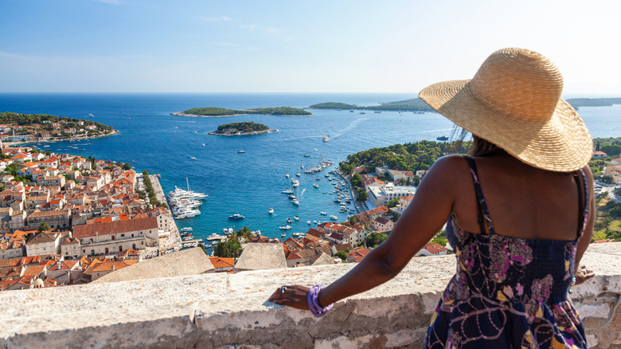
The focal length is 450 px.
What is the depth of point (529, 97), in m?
1.07
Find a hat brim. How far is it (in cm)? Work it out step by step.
Pixel: (516, 132)
Edges: (419, 94), (591, 154)
Span in the image = √((591 − 419)² + (154 − 94)²) = 182 px
True span ≈ 44.8 cm
Depth = focal length × true span / span in the image = 450 × 44.8 / 182 = 110.8 cm
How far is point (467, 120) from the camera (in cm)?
112.4
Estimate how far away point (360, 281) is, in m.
1.17
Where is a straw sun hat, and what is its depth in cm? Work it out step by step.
Pixel: (517, 110)
Edges: (428, 86), (592, 148)
Span in the image = √((592 − 428)² + (148 − 86)²) = 175 px
True span ≈ 42.7 cm
Depth = focal length × true span / span in the image = 450 × 42.7 / 175 = 109.8 cm
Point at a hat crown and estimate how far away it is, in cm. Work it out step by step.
Pixel: (519, 84)
Edges: (476, 73), (560, 94)
Span in the image = √((560 − 476)² + (94 − 73)²) = 87 px
True span ≈ 20.8 cm
Depth = focal length × true span / span in the image = 450 × 20.8 / 87 = 107.6 cm
